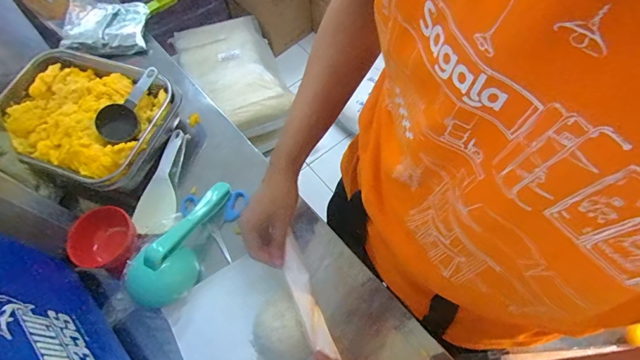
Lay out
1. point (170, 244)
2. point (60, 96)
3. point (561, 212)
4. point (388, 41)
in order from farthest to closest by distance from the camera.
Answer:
1. point (60, 96)
2. point (170, 244)
3. point (388, 41)
4. point (561, 212)

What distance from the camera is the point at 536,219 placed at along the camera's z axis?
19.8cm

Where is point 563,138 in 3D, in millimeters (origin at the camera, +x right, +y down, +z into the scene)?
(108, -18, 162)

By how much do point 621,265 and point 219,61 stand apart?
157.5 cm

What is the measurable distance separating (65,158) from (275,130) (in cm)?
103.3

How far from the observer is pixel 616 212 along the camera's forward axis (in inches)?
6.15

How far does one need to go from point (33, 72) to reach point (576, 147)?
83.2 centimetres

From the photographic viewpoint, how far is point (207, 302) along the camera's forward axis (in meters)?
0.537

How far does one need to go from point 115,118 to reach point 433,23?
22.40 inches

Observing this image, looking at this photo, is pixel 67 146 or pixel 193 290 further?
pixel 67 146

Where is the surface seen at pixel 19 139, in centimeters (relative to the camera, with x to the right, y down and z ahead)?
(-53.0, -7.1, 64.5)

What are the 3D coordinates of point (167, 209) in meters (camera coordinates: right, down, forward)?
(-0.249, 0.048, 0.598)

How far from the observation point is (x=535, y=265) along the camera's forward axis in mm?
219

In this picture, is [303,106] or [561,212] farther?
[303,106]

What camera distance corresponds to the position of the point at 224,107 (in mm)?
1425

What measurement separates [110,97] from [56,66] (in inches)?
5.15

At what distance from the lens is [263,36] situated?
1780 mm

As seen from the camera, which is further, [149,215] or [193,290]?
[149,215]

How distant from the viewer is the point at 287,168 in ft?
1.582

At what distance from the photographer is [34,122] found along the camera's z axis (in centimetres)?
64.7

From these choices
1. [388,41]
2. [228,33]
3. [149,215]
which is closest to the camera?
[388,41]

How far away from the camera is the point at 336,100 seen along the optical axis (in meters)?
0.476

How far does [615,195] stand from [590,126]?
1.23 inches
